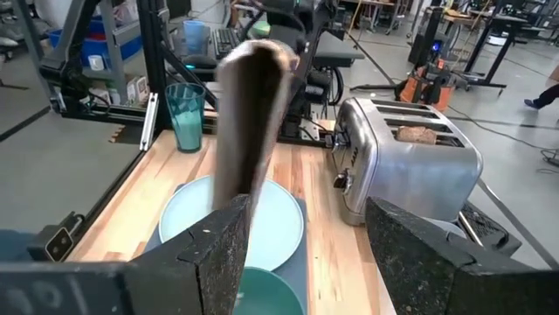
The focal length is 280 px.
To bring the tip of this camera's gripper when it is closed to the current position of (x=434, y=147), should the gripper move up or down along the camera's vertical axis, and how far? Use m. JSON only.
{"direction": "up", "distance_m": 0.043}

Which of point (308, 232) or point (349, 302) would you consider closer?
point (349, 302)

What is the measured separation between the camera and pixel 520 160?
9.628 feet

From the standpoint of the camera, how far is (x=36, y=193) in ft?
6.04

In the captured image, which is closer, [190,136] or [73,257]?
[73,257]

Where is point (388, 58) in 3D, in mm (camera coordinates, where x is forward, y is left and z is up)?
(5138, -1895, 1860)

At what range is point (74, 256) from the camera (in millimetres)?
462

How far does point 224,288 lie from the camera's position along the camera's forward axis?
0.08m

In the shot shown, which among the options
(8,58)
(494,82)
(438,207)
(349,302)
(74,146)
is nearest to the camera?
(349,302)

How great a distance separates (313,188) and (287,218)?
133 mm

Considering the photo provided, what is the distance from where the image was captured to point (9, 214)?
5.539 feet

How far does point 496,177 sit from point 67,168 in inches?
142.50

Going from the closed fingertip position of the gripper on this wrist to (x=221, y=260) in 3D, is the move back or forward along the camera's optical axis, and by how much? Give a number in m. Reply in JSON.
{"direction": "back", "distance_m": 0.038}

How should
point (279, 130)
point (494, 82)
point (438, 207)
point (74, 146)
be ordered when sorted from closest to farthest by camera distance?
point (438, 207), point (279, 130), point (74, 146), point (494, 82)

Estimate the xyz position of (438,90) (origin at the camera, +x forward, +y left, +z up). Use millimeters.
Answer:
(3045, -1672, 756)

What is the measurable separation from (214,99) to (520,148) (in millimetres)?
3713

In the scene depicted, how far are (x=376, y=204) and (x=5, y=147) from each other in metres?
3.06

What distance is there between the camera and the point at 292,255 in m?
0.51

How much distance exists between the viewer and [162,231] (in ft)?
1.65

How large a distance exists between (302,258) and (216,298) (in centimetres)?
46.9

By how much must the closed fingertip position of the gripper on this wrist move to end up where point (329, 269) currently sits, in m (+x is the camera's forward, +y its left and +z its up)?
(0.392, -0.070, -0.175)

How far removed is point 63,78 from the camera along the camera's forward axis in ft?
2.42

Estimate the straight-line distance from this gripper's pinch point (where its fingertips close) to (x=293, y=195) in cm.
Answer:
54.8

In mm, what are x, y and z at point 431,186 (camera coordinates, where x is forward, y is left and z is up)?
(534, -280, -49)

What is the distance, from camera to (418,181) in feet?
1.74

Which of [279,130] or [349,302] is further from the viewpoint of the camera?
[279,130]

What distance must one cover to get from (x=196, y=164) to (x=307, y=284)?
40.0 cm
